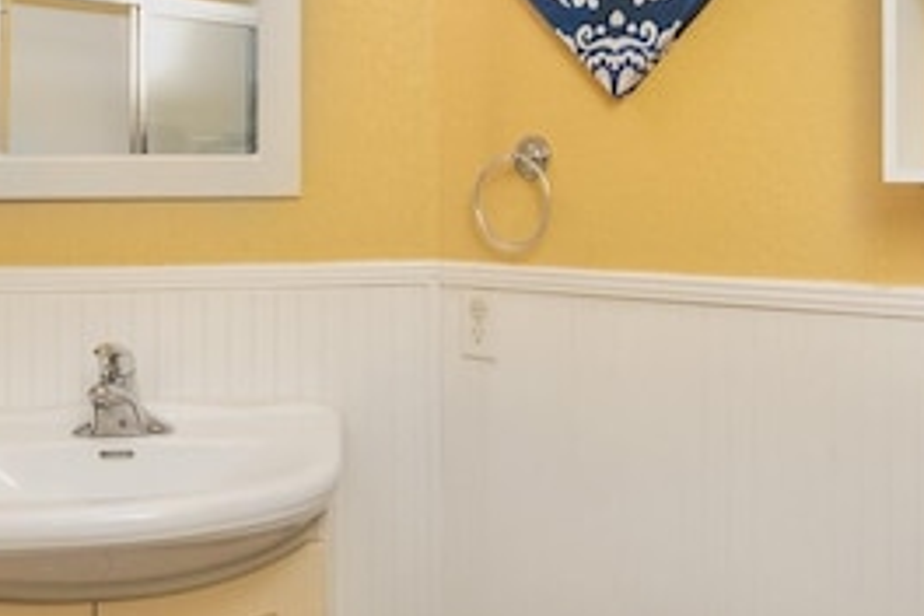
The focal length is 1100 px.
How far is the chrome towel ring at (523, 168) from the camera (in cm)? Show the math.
Edge pixels: (524, 136), (523, 257)
True span ≈ 20.2 cm
Apparent span = sqrt((524 - 523)^2 + (257 - 136)^2) = 121 px
Depth = focal length * true span / apparent span = 1100 * 20.2 / 121 = 183.6 cm
